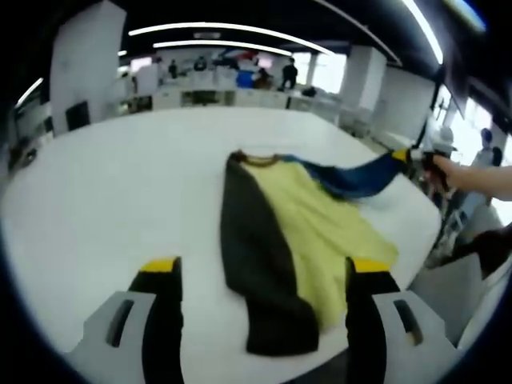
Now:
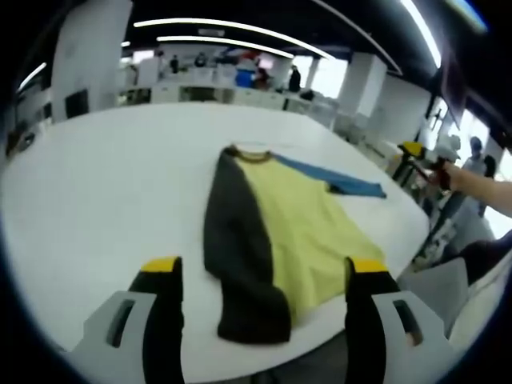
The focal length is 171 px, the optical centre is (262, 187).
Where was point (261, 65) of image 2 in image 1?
[260, 64]
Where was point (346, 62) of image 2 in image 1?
[344, 56]
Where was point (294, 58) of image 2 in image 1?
[292, 55]
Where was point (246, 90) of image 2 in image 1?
[248, 90]
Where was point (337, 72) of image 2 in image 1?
[336, 67]
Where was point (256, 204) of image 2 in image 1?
[272, 212]
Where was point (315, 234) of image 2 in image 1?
[333, 238]
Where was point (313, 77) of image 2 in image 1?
[313, 73]
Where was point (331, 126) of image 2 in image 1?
[336, 122]
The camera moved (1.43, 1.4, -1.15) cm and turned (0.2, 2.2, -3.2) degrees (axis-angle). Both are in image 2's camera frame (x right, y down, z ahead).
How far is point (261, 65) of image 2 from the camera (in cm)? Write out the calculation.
Match in image 1: (260, 64)
Lens distortion: too large to triangulate
Depth ≈ 426.6 cm
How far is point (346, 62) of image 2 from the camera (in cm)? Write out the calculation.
Match in image 1: (344, 56)
Lens distortion: too large to triangulate
Depth ≈ 439.2 cm
